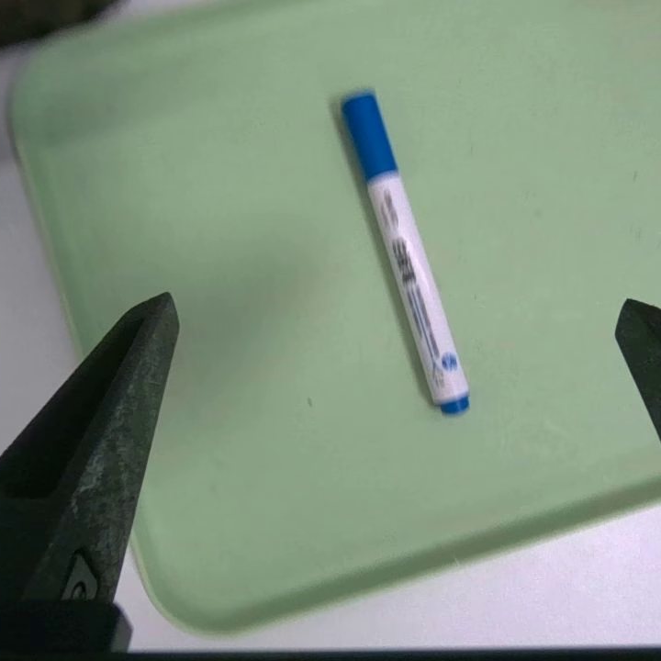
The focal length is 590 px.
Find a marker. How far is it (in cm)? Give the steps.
Pixel: (405, 251)
Edge pixels: (354, 94), (456, 414)
Size in pixels = √((456 - 354)² + (414 - 94)²) = 336 px
Actual size ≈ 15.6 cm
Distance = focal length · actual size / size in pixels = 590 · 15.6 / 336 = 27.4 cm
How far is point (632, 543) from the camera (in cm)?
28.6
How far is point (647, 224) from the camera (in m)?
0.296
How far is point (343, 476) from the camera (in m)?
0.279
